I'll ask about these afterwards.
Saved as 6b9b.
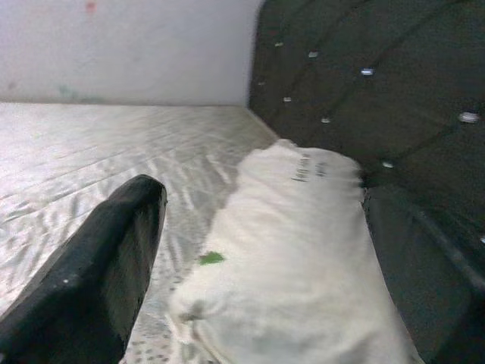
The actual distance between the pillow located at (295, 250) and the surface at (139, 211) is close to 44 centimetres.
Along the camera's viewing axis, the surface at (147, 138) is 114 centimetres out.
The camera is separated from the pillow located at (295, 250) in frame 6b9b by 49 centimetres.
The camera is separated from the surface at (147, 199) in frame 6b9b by 8 centimetres.
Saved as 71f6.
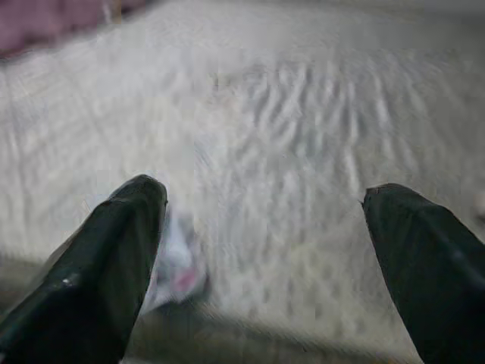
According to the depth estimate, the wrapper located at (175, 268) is 25 centimetres from the camera.
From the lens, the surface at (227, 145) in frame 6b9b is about 118 centimetres away.
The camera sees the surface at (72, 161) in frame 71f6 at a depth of 41 centimetres.
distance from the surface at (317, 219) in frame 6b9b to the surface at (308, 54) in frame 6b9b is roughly 73 centimetres
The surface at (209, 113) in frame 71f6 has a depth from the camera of 51 centimetres.
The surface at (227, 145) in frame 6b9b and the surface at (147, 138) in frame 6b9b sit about 30 centimetres from each other.
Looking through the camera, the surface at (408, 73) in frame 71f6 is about 69 centimetres away.
